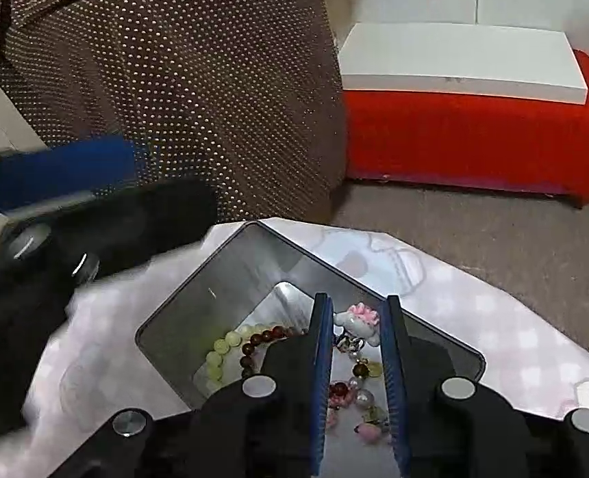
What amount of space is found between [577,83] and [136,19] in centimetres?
91.4

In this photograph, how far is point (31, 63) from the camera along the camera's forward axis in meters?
0.622

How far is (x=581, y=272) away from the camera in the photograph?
0.904 metres

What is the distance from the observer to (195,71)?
54.3 cm

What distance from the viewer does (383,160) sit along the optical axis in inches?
43.36

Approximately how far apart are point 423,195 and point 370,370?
1.019 m

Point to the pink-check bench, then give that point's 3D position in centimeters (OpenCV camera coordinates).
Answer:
(525, 325), at (13.4, 5.4, 21.9)

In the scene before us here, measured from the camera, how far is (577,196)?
0.973 meters

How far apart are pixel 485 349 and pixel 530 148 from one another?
872 mm

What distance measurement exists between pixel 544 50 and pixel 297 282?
1.010 metres

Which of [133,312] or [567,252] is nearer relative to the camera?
[133,312]

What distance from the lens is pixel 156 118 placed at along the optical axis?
1.891 feet

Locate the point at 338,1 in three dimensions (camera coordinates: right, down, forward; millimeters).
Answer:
(105, -646, 1016)

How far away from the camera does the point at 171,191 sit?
9.8 centimetres

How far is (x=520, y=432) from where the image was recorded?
0.063m

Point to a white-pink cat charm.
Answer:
[357,320]

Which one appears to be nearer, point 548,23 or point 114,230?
point 114,230

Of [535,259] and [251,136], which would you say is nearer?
[251,136]

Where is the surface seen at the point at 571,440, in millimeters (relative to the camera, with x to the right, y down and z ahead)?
(48, 38, 58)
